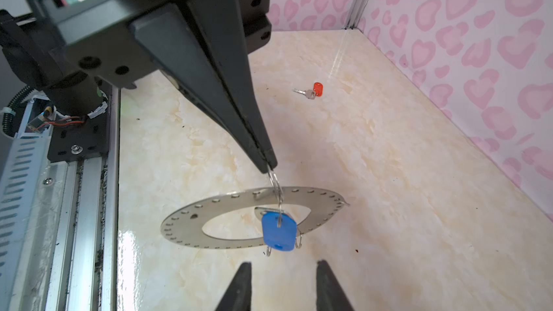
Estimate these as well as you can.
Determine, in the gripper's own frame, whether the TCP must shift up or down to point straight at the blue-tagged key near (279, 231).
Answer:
down
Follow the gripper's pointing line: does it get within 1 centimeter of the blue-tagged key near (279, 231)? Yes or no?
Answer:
no
